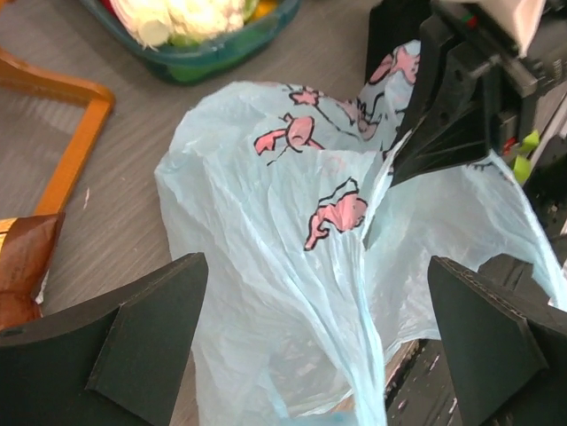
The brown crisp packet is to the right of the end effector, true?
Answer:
No
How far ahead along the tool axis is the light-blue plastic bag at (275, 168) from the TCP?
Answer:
117 mm
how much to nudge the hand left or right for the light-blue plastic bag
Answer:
31 mm to the left
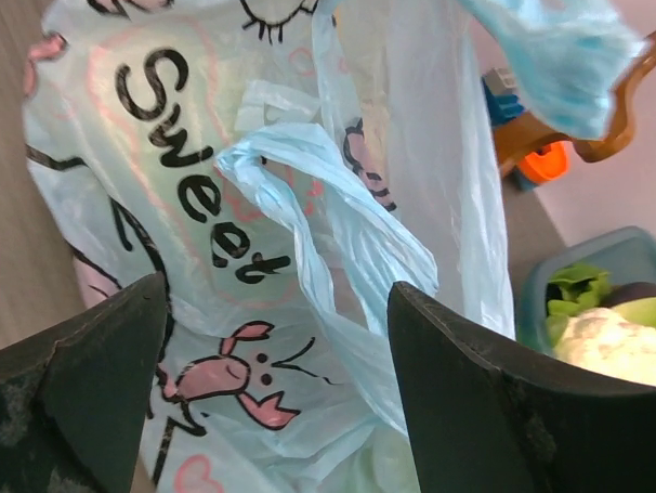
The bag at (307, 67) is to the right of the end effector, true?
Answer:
Yes
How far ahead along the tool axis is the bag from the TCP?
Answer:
106 mm
